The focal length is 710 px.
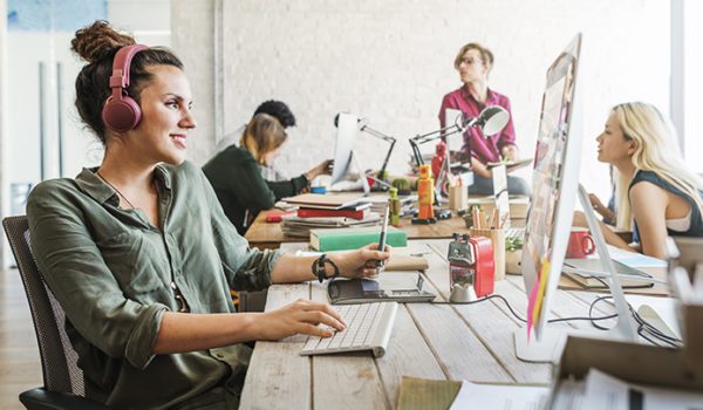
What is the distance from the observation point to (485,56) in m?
5.48

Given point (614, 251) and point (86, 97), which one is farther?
point (614, 251)

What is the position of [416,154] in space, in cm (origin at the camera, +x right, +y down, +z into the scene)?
(32, -25, 352)

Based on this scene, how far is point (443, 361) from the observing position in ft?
3.57

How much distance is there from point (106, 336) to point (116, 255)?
0.19 m

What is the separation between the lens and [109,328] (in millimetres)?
1180

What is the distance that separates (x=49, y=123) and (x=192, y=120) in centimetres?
499

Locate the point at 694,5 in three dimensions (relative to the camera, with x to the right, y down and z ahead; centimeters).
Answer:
(270, -157, 557)

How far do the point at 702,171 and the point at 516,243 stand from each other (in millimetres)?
4371

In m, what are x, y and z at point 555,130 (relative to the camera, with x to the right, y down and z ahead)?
(0.29, -0.11, 1.01)

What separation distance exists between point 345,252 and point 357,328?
46 centimetres

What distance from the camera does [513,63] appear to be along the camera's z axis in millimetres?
6457

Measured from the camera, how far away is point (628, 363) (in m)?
0.52

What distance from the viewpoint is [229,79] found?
6.30 metres

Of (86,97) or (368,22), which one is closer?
(86,97)

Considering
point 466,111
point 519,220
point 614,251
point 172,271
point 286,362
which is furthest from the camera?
point 466,111

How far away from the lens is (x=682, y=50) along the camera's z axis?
226 inches

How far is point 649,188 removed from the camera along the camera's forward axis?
2.74 meters

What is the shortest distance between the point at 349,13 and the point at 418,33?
2.13 feet

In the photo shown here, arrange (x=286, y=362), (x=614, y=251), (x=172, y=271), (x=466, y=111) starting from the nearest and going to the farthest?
(x=286, y=362) < (x=172, y=271) < (x=614, y=251) < (x=466, y=111)

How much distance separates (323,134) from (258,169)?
280cm

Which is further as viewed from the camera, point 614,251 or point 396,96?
point 396,96

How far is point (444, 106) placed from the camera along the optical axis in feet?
18.3
